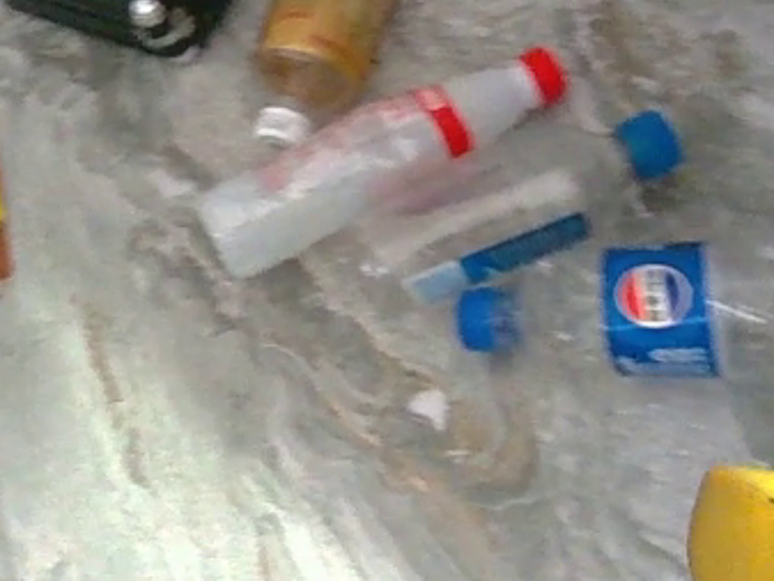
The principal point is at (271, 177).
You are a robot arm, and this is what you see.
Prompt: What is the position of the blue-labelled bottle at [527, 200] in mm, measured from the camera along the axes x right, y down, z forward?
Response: [120, 11, 420]

